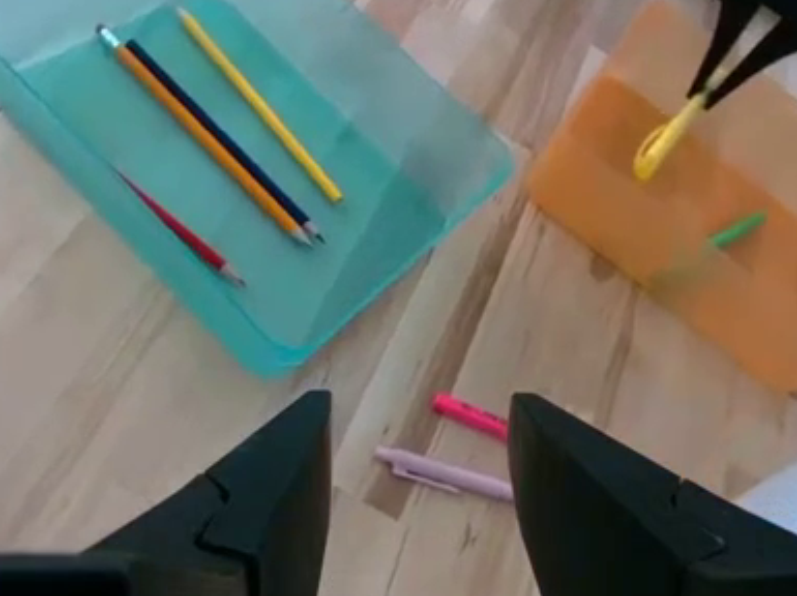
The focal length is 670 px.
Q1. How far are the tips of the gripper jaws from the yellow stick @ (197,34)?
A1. about 39.6 cm

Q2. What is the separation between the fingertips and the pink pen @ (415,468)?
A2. about 25.8 cm

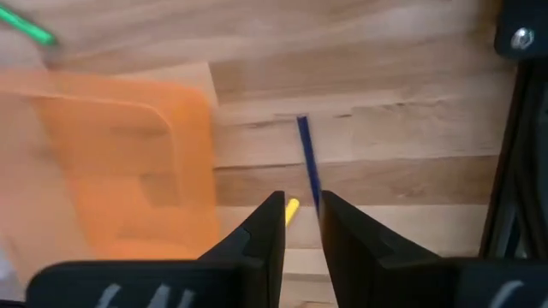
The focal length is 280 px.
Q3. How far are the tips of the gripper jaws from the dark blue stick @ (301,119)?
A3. about 11.4 cm

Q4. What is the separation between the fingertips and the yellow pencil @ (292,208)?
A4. about 14.4 cm

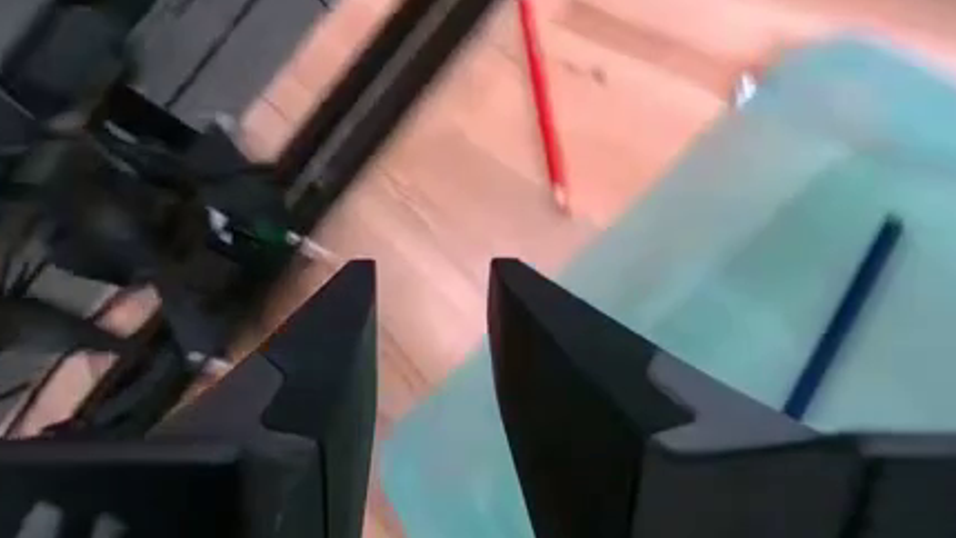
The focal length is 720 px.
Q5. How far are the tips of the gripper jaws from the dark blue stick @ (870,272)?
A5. about 25.8 cm

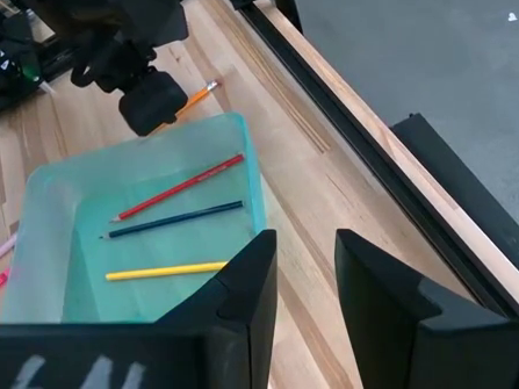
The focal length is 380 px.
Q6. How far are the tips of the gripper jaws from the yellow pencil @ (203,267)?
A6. about 30.0 cm

